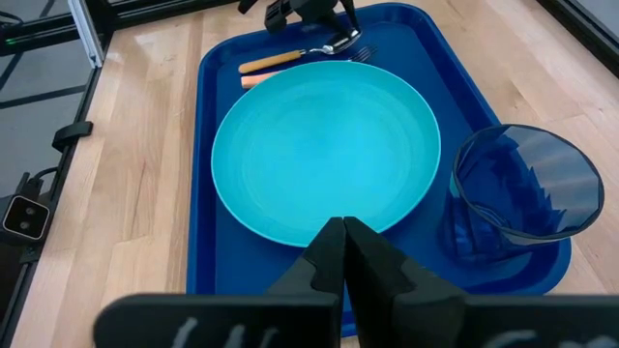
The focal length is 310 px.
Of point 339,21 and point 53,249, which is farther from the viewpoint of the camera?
point 339,21

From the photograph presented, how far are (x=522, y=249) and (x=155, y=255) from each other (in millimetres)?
345

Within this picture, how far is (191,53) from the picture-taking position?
1.779 feet

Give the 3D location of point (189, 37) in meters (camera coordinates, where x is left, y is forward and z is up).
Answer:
(0.225, 0.572, 0.254)

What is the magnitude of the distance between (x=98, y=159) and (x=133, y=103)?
107 millimetres

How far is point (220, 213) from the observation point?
1.165 ft

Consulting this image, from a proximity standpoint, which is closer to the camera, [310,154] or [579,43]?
[310,154]

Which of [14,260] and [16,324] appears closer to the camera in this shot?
[16,324]

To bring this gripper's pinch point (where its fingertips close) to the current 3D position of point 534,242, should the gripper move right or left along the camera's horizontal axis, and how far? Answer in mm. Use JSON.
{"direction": "right", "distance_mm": 123}

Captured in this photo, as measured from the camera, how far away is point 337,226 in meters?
0.09

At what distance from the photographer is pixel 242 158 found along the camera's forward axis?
14.56 inches

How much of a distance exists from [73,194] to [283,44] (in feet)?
1.21

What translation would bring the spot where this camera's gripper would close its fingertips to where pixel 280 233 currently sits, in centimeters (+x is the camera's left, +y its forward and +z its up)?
(4.0, 19.5, -3.8)

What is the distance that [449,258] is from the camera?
289 millimetres

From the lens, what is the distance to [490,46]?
0.44m

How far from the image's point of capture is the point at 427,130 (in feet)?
1.10

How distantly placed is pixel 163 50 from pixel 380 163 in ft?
1.50

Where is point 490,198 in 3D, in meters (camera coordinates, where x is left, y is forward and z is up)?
(-0.162, 0.281, -0.021)

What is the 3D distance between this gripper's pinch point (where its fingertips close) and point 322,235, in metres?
0.02

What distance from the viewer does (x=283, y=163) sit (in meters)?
0.37

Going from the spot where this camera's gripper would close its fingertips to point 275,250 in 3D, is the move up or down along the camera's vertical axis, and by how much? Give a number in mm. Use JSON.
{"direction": "down", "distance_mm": 59}

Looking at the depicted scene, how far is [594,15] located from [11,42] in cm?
101.3

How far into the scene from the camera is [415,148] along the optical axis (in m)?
0.34

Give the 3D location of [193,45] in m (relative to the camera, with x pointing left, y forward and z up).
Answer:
(0.209, 0.554, 0.230)

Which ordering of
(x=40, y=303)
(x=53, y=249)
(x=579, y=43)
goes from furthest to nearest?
(x=579, y=43), (x=53, y=249), (x=40, y=303)

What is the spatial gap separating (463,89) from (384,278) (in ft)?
1.24

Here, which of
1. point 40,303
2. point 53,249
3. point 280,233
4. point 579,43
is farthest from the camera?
point 579,43
